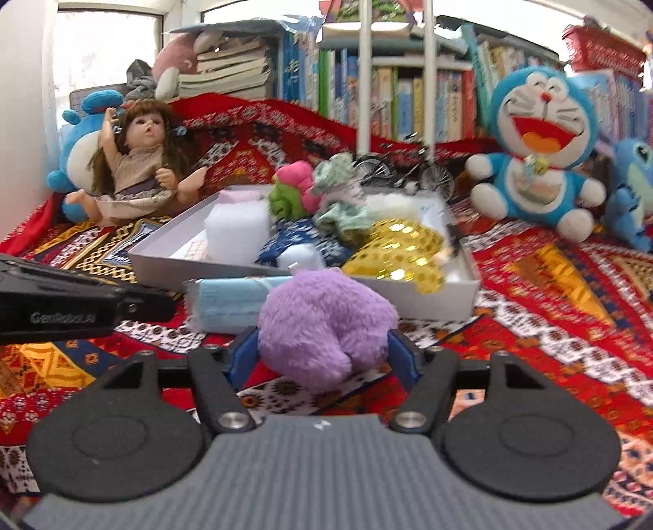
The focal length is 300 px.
Q1. Say the depth of the purple fluffy plush at 323,326. (Unit: centimeters) Roughly is fine. Answer in JSON.
A1. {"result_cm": 13}

Q2. Which one is more in the foreground, the point at 469,220 or the point at 319,184? Answer in JSON.
A2. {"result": "point at 319,184"}

Q3. Checking: how far is the point at 130,246 from my camera right now, in centimeters? Roughly is fine. Answer in JSON.
A3. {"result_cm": 33}

Q4. Estimate depth: the point at 156,426. (Unit: centimeters) Roughly is fine. Answer in JSON.
A4. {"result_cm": 5}

Q5. What distance is the point at 114,42 from the camera at, in centimeters? Roughly is fine. Answer in JSON.
A5. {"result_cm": 47}

Q6. Tell me the distance between the purple fluffy plush at 323,326 and the point at 469,220. (Unit: centimeters) Roughly is fine. Answer in JSON.
A6. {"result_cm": 33}

